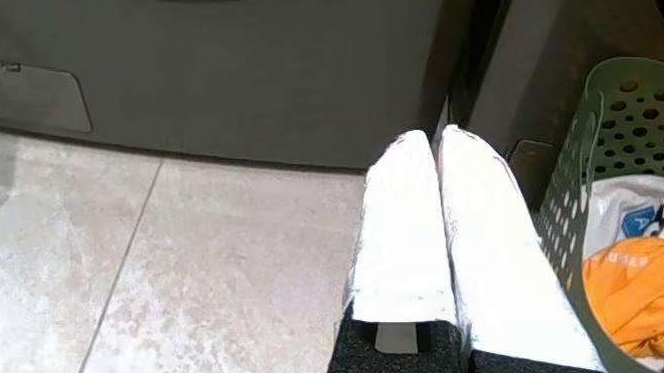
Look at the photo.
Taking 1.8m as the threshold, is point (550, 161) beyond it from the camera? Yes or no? no
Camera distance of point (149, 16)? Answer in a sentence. I'd say 0.737m.
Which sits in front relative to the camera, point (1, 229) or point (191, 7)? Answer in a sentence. The nearer one is point (191, 7).
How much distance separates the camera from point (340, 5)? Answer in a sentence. The camera is 0.712m from point (340, 5).
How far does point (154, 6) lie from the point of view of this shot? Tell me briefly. Around 0.726m.
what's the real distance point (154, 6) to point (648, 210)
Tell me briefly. Estimated: 0.639m.
